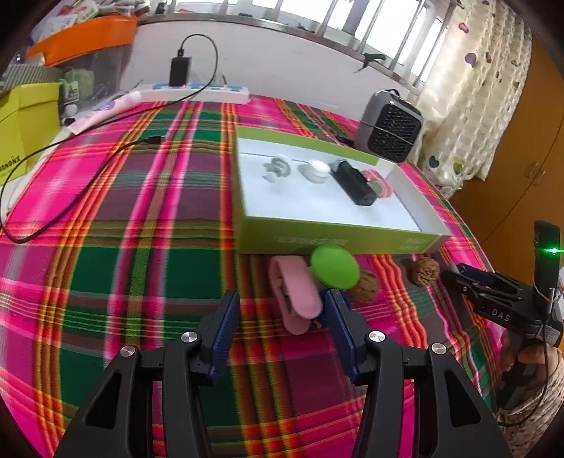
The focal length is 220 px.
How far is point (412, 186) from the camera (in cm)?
25.7
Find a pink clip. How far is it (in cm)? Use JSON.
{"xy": [294, 298], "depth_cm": 11.5}
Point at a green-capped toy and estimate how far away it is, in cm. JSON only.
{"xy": [335, 266], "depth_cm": 12.9}
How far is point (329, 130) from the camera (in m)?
0.401
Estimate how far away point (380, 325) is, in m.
0.143
